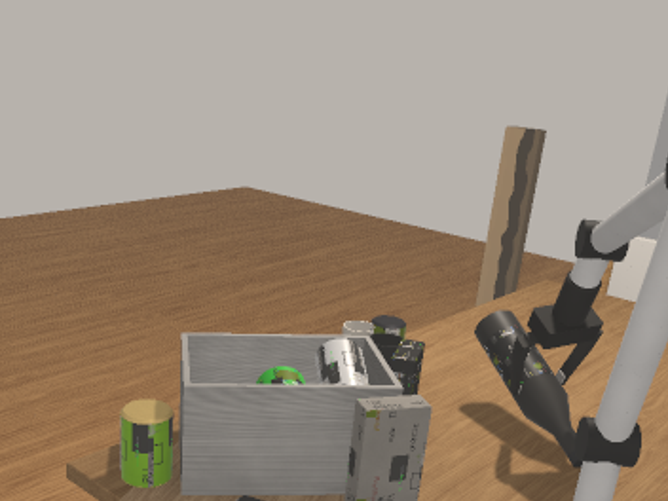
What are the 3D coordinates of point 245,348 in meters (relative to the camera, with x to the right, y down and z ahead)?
(-0.139, 0.156, 1.226)

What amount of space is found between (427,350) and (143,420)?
0.815 metres

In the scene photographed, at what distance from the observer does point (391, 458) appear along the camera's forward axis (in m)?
1.041

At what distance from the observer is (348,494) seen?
1.065m

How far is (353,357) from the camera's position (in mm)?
1168

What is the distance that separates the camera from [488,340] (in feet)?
4.574

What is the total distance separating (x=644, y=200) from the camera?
2.901 feet

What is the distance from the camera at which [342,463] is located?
1.096 m

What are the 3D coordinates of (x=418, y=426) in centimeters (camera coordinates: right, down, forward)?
(11.1, 23.5, 104.1)

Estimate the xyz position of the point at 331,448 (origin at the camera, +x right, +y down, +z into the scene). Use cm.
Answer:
(-0.4, 28.0, 108.6)

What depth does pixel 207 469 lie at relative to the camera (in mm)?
1057

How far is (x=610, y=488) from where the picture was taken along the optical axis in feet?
3.006

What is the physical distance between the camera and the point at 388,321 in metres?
1.496
